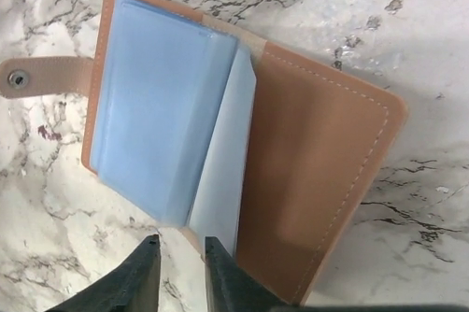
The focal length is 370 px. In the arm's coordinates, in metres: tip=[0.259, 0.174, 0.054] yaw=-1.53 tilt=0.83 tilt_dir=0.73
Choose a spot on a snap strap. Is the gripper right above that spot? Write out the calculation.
Snap strap: at (35, 74)
Spot straight below the gripper: (214, 226)
Offset right in the image ~ -0.098 m
Offset up in the image ~ 0.071 m
Image right, in the arm's axes = (cos(yaw), sin(yaw)) = (cos(-1.53), sin(-1.53)) = (0.041, -0.999)
Image up, in the arm's axes = (-sin(yaw), cos(yaw)) = (0.999, 0.041)
Move = offset right * image right + offset up * image up = -0.098 * (0.041, -0.999) + 0.071 * (0.999, 0.041) = (0.067, 0.101) m
Goal = tip + move = (0.259, 0.174) + (0.067, 0.101) = (0.326, 0.275) m
Distance to move = sqrt(0.067**2 + 0.101**2) = 0.121 m
Lined up (within 0.02 m)? 0.121 >= 0.02, so no
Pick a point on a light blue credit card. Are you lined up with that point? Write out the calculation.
Light blue credit card: at (156, 100)
Spot straight below the gripper: (214, 226)
Offset right in the image ~ -0.032 m
Offset up in the image ~ 0.056 m
Image right, in the arm's axes = (cos(yaw), sin(yaw)) = (cos(-1.53), sin(-1.53)) = (0.041, -0.999)
Image up, in the arm's axes = (-sin(yaw), cos(yaw)) = (0.999, 0.041)
Move = offset right * image right + offset up * image up = -0.032 * (0.041, -0.999) + 0.056 * (0.999, 0.041) = (0.055, 0.034) m
Goal = tip + move = (0.259, 0.174) + (0.055, 0.034) = (0.314, 0.208) m
Distance to move = sqrt(0.055**2 + 0.034**2) = 0.065 m
Lined up (within 0.02 m)? 0.065 >= 0.02, so no
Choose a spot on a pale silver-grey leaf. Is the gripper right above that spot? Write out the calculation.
Pale silver-grey leaf: at (226, 175)
Spot straight below the gripper: (214, 226)
Offset right in the image ~ 0.006 m
Offset up in the image ~ 0.024 m
Image right, in the arm's axes = (cos(yaw), sin(yaw)) = (cos(-1.53), sin(-1.53)) = (0.041, -0.999)
Image up, in the arm's axes = (-sin(yaw), cos(yaw)) = (0.999, 0.041)
Move = offset right * image right + offset up * image up = 0.006 * (0.041, -0.999) + 0.024 * (0.999, 0.041) = (0.024, -0.005) m
Goal = tip + move = (0.259, 0.174) + (0.024, -0.005) = (0.283, 0.169) m
Distance to move = sqrt(0.024**2 + (-0.005)**2) = 0.025 m
Lined up (within 0.02 m)? 0.025 >= 0.02, so no
